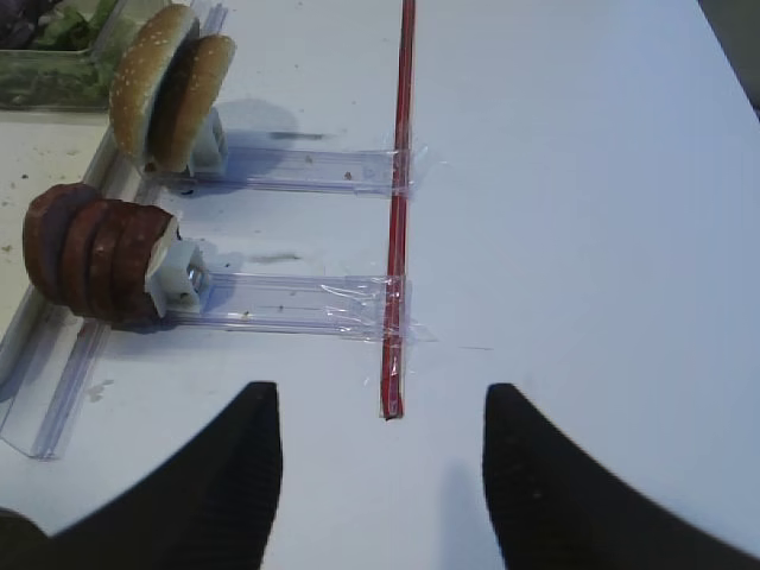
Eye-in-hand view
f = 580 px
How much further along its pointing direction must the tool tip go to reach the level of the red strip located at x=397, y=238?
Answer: around 9.8 inches
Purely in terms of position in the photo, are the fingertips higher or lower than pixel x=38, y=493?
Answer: higher
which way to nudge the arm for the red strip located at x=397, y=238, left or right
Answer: right
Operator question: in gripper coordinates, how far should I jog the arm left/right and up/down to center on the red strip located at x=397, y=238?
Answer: 0.4 inches to the right, 1.7 inches down
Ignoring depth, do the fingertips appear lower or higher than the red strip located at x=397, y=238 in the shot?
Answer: lower
